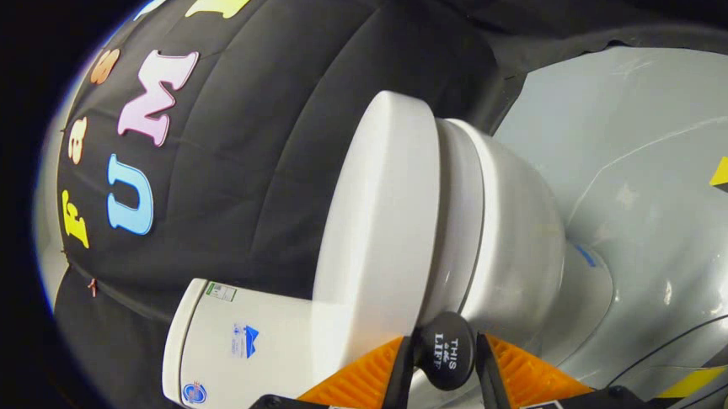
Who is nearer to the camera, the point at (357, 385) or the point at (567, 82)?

the point at (357, 385)

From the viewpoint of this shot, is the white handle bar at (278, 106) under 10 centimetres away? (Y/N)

no white handle bar in view

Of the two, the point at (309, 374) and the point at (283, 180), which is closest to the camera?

the point at (309, 374)

